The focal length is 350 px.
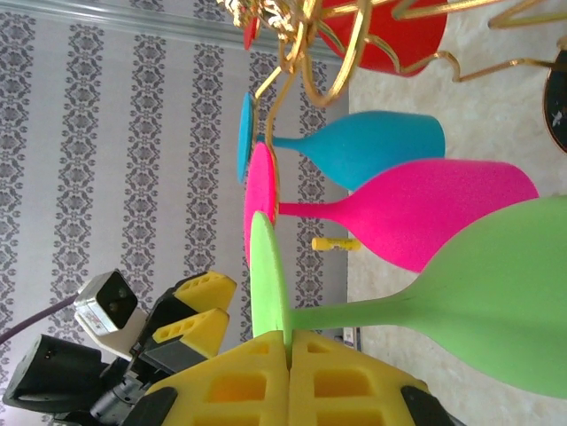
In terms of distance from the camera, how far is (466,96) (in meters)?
0.463

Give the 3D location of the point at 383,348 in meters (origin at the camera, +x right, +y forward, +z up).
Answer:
(0.185, 0.646, -0.245)

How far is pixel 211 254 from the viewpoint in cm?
81.6

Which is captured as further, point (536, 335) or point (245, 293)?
point (245, 293)

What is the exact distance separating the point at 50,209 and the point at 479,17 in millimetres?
844

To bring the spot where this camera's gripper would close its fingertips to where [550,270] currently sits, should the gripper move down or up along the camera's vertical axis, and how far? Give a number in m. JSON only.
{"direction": "up", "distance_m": 0.018}

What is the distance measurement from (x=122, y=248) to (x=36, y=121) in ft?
1.076

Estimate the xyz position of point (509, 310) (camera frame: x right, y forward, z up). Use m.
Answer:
(0.073, 0.111, -0.030)

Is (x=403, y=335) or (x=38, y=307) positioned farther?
(x=38, y=307)

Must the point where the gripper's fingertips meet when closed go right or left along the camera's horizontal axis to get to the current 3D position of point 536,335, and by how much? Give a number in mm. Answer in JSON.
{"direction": "right", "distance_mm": 79}

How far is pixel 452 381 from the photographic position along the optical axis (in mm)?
468

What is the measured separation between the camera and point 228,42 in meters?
0.847

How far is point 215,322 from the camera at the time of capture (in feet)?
0.947

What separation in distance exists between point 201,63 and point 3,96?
423mm

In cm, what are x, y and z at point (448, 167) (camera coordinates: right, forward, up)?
(10.4, 21.8, 3.1)

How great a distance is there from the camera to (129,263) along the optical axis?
0.771m

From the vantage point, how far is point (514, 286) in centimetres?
11.1

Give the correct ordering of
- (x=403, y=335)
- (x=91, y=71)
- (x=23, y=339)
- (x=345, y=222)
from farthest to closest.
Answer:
(x=91, y=71)
(x=23, y=339)
(x=403, y=335)
(x=345, y=222)

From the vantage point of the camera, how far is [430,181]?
210 mm

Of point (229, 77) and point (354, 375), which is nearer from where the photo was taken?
point (354, 375)

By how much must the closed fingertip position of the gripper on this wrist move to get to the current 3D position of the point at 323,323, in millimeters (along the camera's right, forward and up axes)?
(13, 23, 0)

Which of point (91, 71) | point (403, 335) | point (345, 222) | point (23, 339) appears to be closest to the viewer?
point (345, 222)

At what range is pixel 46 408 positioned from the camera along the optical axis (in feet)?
1.043

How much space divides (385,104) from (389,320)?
626 mm

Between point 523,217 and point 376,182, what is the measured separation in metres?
0.102

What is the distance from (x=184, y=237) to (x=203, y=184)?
0.131m

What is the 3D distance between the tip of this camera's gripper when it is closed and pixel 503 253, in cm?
8.1
